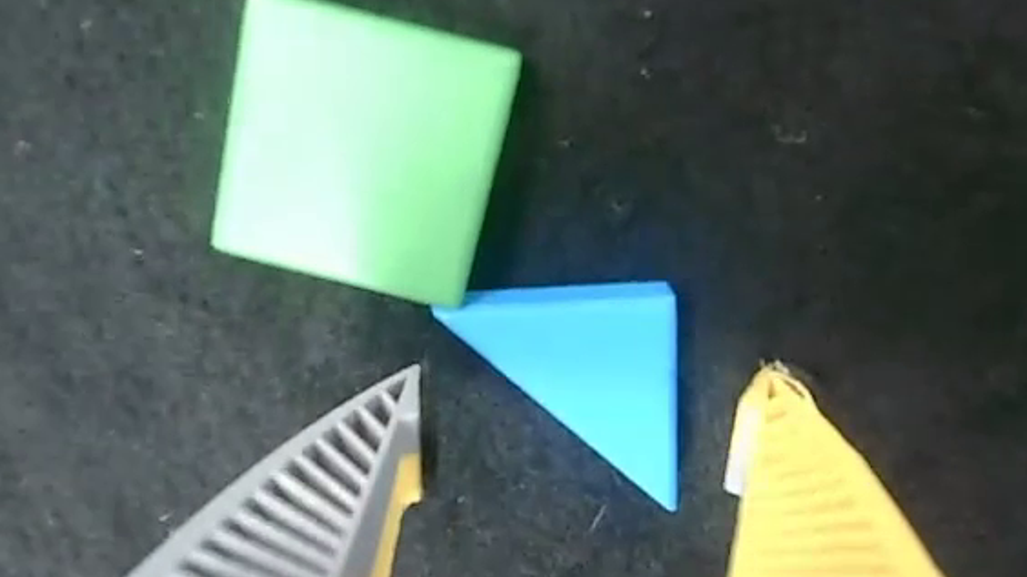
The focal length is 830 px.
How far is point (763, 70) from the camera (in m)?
0.111
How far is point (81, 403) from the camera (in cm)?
13.2
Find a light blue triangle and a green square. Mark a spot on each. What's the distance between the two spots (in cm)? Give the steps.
Light blue triangle: pixel (592, 361), depth ≈ 11.5 cm
Green square: pixel (366, 142), depth ≈ 10.5 cm
Difference across the image ≈ 4.2 cm
Depth difference = 11.5 - 10.5 = 1.0 cm
Straight-line distance = sqrt(difference across the image^2 + depth difference^2) = sqrt(4.2^2 + 1.0^2) = 4.3 cm
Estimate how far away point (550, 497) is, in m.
0.133
